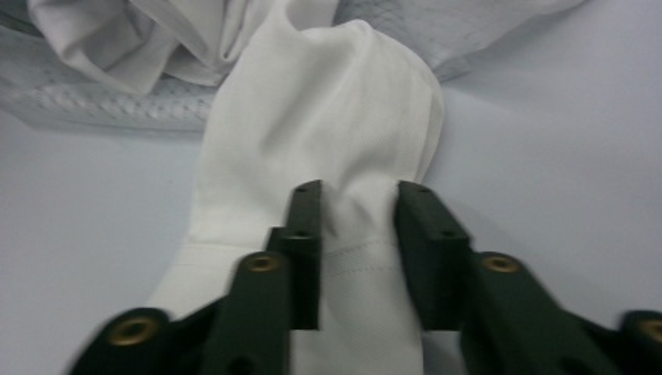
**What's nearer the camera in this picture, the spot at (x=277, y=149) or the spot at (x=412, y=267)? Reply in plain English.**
It looks like the spot at (x=412, y=267) is nearer.

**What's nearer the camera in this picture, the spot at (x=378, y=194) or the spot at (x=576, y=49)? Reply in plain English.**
It looks like the spot at (x=378, y=194) is nearer.

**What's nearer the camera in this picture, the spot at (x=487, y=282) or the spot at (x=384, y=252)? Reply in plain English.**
It looks like the spot at (x=487, y=282) is nearer.

